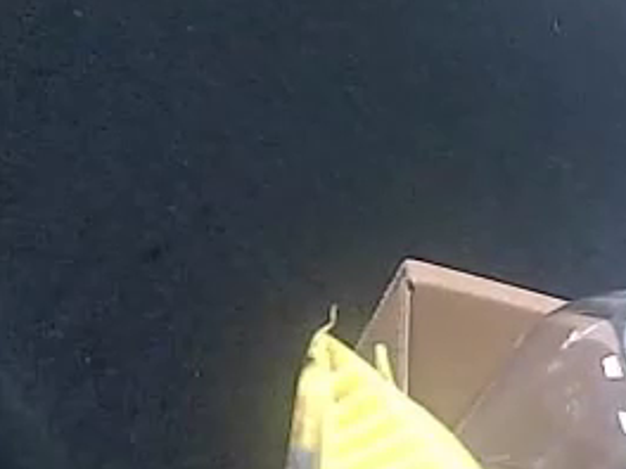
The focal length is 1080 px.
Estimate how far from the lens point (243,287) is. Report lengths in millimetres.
I'd estimate 273 millimetres.

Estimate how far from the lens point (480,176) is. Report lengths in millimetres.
I'd estimate 334 millimetres.

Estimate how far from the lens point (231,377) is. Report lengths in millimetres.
I'd estimate 254 millimetres.

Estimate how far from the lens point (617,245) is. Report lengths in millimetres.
I'd estimate 335 millimetres.

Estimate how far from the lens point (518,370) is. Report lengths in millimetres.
I'd estimate 187 millimetres.

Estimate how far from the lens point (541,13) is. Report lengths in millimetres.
I'd estimate 405 millimetres.

